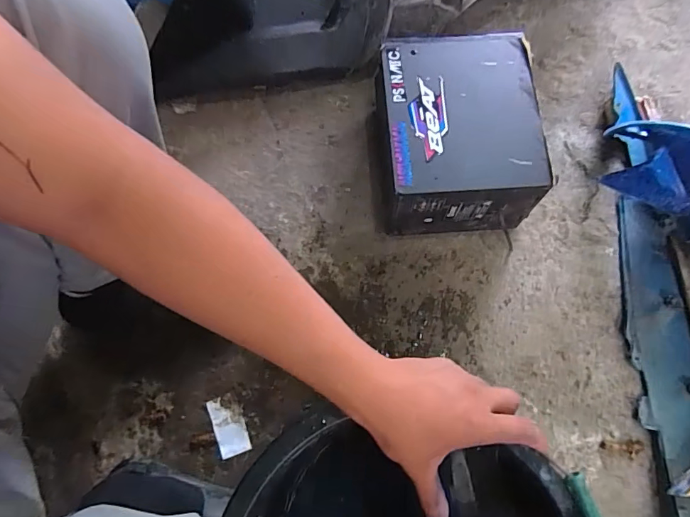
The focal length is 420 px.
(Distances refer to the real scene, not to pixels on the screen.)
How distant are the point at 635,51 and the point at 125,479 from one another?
3.660ft

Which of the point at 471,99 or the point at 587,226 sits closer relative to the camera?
the point at 471,99

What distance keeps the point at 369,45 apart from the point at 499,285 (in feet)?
1.510

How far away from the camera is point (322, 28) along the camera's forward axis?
734 millimetres

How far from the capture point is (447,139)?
1.899 ft

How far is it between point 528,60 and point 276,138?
1.368ft

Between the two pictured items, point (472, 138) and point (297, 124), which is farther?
point (297, 124)

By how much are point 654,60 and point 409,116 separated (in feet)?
1.846

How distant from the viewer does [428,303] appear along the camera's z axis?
2.184 ft

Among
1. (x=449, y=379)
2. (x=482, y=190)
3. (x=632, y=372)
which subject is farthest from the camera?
(x=632, y=372)

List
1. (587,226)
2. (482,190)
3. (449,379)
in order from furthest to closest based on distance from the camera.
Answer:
(587,226)
(482,190)
(449,379)

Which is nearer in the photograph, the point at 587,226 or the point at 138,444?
the point at 138,444

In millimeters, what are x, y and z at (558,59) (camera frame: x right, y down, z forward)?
(400, -371, 787)

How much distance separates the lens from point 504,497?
0.353 meters

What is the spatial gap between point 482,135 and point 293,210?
0.319m

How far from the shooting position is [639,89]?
76.5 centimetres

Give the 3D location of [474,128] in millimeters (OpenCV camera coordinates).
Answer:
(180, -177, 583)

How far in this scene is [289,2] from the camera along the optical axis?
723 millimetres

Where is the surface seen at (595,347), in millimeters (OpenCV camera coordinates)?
(394, 140, 632)

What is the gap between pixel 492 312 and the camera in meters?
0.654

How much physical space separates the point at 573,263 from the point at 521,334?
14.8 centimetres

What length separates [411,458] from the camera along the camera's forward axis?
33.8 centimetres

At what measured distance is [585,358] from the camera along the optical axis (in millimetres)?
628
